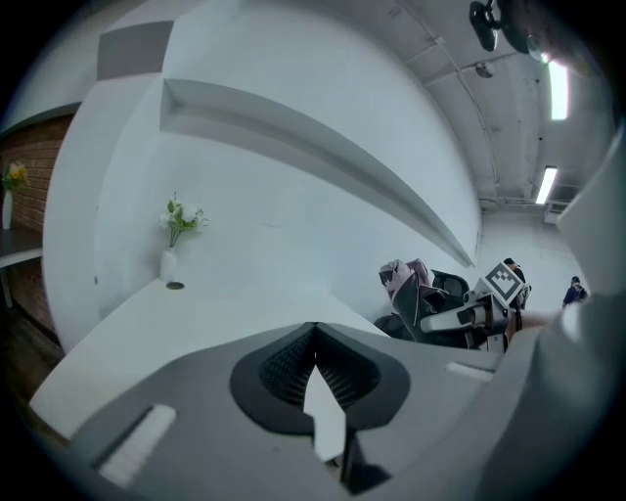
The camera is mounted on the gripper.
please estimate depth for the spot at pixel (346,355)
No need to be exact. Around 7 centimetres
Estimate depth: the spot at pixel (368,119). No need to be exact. Around 55 centimetres
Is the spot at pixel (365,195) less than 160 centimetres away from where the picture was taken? Yes
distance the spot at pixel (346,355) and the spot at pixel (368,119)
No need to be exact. Around 87 centimetres
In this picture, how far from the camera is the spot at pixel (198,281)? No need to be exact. Around 49 centimetres
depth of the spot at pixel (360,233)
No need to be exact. Around 80 centimetres
